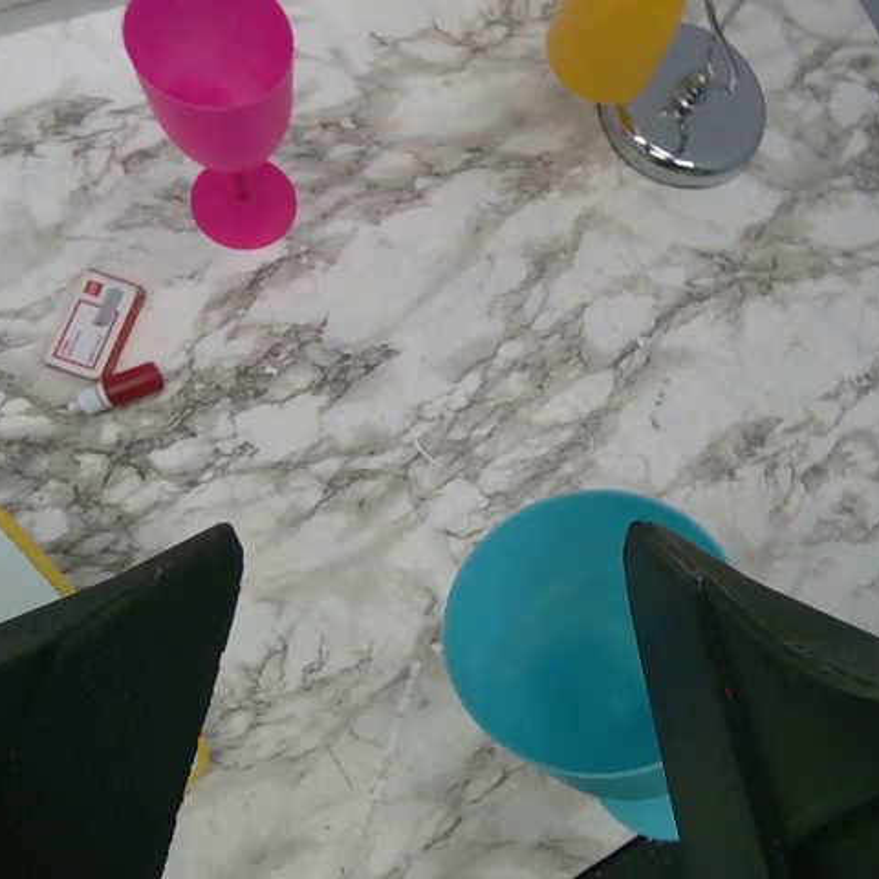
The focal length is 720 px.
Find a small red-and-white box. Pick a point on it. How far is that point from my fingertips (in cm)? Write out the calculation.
Where the fingertips would meet: at (433, 538), depth ≈ 14.9 cm
Small red-and-white box: at (85, 348), depth ≈ 46.4 cm
Forward = object depth − fingertip depth = 46.4 − 14.9 = 31.5 cm
Right of the fingertips ≈ -24.2 cm
Down from the fingertips ≈ -8.4 cm
Total distance = √(forward² + right² + down²) = √(31.5² + (-24.2)² + (-8.4)²) = 40.6 cm
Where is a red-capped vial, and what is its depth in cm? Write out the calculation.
Location: (138, 383)
Edges: (71, 404), (161, 375)
Apparent size = √((161 − 71)² + (404 − 375)²) = 95 px
True size ≈ 5.9 cm
Depth = focal length × true size / apparent size = 720 × 5.9 / 95 = 44.7 cm
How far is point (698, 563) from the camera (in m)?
0.115
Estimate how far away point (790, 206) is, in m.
0.612
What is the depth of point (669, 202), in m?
0.589
